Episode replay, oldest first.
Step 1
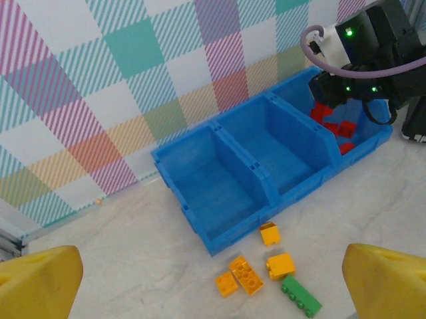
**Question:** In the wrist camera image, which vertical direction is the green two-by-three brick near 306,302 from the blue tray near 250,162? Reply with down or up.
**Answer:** down

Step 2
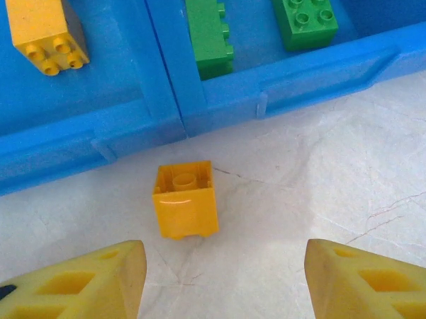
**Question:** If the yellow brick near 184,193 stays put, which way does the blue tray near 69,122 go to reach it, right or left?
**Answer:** right

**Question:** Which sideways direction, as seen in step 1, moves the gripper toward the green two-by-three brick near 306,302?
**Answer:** right

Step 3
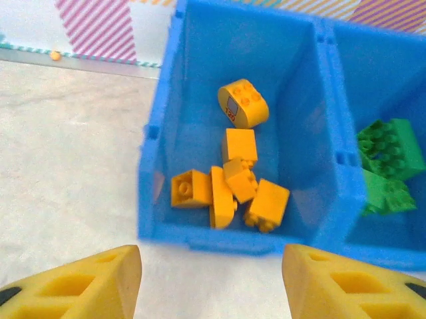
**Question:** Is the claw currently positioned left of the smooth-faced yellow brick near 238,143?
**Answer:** yes

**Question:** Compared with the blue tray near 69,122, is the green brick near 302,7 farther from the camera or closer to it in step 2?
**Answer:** farther

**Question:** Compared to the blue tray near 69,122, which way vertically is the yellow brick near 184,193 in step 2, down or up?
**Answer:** down

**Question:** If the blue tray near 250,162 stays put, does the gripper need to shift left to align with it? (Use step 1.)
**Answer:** no

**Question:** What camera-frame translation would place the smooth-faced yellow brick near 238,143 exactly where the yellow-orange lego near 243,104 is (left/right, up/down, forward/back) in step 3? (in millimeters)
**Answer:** right: 7 mm; up: 46 mm; forward: 17 mm

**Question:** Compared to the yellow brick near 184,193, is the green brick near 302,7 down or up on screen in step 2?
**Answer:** up

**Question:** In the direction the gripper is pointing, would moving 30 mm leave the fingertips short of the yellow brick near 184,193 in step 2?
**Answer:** yes

